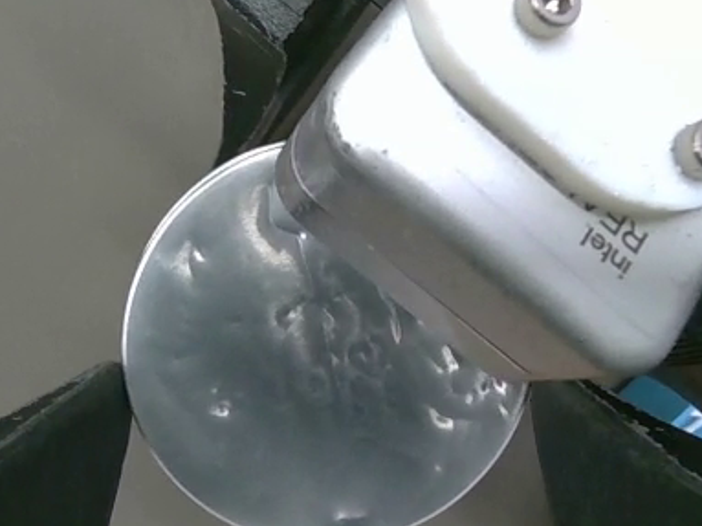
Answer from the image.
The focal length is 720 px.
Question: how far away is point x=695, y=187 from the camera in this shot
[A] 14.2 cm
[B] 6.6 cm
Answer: B

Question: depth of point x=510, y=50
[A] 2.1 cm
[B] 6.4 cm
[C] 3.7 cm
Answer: B

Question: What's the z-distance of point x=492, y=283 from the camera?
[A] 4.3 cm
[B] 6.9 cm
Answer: B

